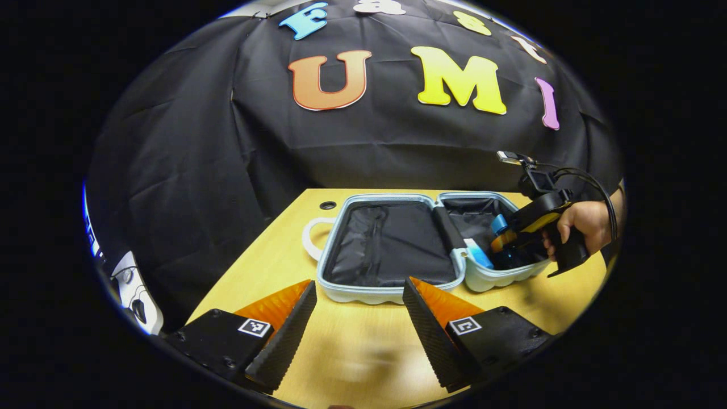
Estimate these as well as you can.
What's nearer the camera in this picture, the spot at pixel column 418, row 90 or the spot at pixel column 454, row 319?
The spot at pixel column 454, row 319.
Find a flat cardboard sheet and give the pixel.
Not in frame.
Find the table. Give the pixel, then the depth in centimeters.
column 272, row 250, 36 cm
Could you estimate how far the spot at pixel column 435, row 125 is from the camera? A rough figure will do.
~50 cm.
